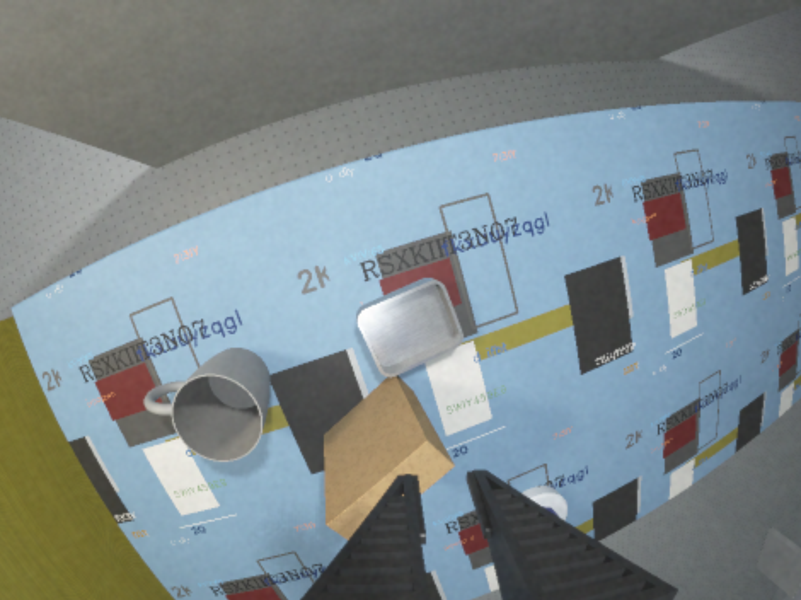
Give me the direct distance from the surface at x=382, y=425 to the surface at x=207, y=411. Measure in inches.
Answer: 6.6
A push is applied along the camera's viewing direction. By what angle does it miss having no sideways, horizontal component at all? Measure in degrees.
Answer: 13
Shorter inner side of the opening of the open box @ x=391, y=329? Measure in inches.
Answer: 2.5
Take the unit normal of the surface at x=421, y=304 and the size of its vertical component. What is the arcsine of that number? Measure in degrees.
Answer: 90
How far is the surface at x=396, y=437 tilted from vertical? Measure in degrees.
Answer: 0
